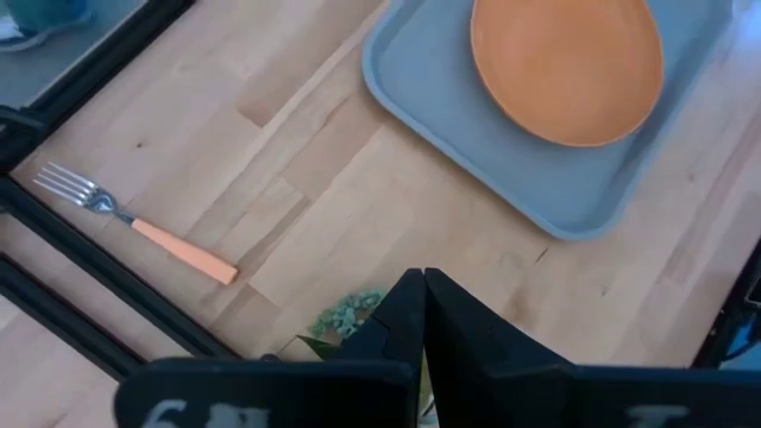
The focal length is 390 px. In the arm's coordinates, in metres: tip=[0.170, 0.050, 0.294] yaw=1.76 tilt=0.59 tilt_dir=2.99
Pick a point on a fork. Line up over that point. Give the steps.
Fork: at (56, 178)
Going straight down, the gripper lands at: (332, 292)
Gap right in the image ≈ -0.269 m
Gap up in the image ≈ 0.107 m
Image right, in the arm's axes = (cos(yaw), sin(yaw)) = (cos(1.76), sin(1.76)) = (-0.188, 0.982)
Image up, in the arm's axes = (-sin(yaw), cos(yaw)) = (-0.982, -0.188)
Move = gap right * image right + gap up * image up = -0.269 * (-0.188, 0.982) + 0.107 * (-0.982, -0.188) = (-0.055, -0.284) m
Target = tip + move = (0.170, 0.050) + (-0.055, -0.284) = (0.115, -0.234) m
Distance to move = sqrt((-0.055)^2 + (-0.284)^2) = 0.289 m
Already lined up (within 0.02 m)? 0.289 >= 0.02, so no
